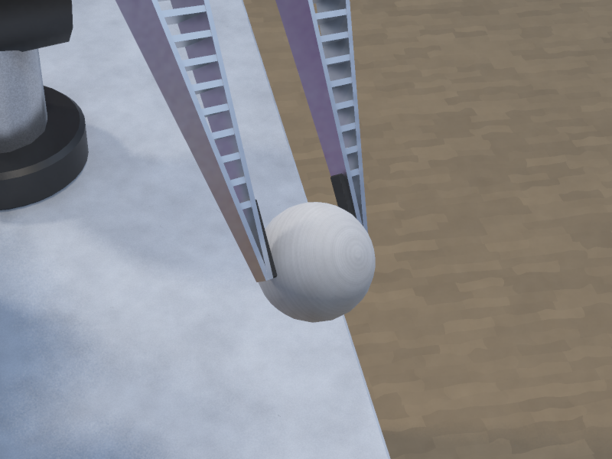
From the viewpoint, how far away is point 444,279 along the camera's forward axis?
2249mm

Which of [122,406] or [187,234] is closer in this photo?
[122,406]

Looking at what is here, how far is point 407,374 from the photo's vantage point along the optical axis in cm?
205.6

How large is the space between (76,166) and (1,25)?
142 millimetres

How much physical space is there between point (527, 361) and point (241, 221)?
68.23 inches

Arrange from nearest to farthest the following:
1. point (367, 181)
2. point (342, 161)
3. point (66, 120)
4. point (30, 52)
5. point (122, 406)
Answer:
point (342, 161), point (122, 406), point (30, 52), point (66, 120), point (367, 181)

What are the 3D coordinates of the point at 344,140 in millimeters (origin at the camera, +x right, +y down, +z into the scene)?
(14, -33, 461)

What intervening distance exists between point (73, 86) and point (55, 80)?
20 mm

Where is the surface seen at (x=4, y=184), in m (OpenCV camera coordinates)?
(-0.229, -0.034, 0.936)

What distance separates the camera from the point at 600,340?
2128 mm

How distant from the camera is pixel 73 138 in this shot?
38.26 inches

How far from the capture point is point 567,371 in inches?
81.42

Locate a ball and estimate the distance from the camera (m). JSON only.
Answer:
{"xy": [318, 262], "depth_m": 0.418}

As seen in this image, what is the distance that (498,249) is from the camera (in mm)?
2320

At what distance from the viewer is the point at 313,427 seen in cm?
78.2

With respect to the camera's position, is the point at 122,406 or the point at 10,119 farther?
the point at 10,119

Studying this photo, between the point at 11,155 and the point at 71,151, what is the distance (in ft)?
0.152

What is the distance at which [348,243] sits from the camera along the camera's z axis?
422 mm
